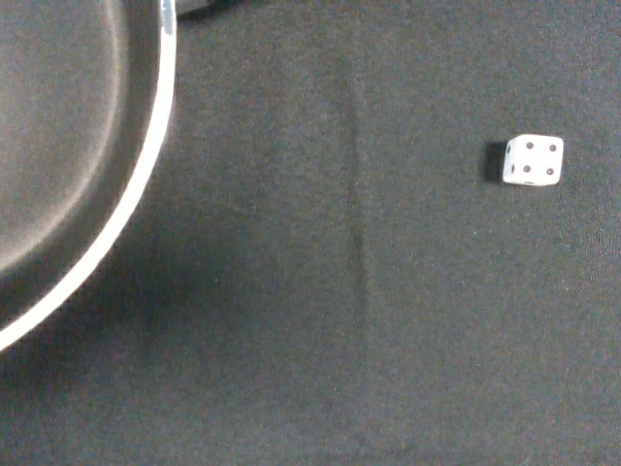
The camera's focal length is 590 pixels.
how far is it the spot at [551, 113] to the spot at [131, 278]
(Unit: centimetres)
17.4

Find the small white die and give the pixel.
[533, 159]

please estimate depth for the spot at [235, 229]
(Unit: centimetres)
23.0

